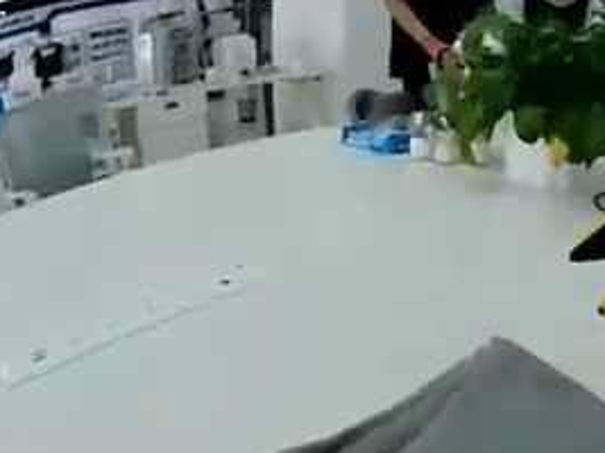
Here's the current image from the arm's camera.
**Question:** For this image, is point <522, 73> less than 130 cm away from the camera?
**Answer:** Yep.

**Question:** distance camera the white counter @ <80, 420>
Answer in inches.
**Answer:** Around 11.9 in.

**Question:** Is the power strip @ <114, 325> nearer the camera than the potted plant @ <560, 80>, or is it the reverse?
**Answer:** The power strip.

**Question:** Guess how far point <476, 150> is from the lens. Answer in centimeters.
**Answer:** Around 79.2 cm.

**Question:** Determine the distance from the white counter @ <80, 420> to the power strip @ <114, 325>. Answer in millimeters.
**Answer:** Around 124 mm.

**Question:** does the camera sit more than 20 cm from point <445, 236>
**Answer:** Yep.

